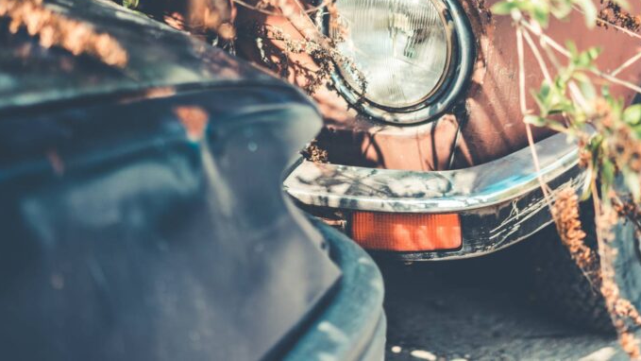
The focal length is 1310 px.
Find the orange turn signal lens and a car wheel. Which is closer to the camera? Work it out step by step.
Orange turn signal lens: pixel (406, 232), depth ≈ 162.0 cm
Car wheel: pixel (627, 242), depth ≈ 192.0 cm
Comparison: 162.0 < 192.0
Answer: orange turn signal lens
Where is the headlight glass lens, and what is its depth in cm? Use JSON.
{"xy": [392, 39], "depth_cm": 163.2}
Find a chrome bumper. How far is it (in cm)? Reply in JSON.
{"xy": [460, 192], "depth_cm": 160.0}
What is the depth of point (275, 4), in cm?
166.0
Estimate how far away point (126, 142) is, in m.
1.204
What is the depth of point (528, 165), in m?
1.627
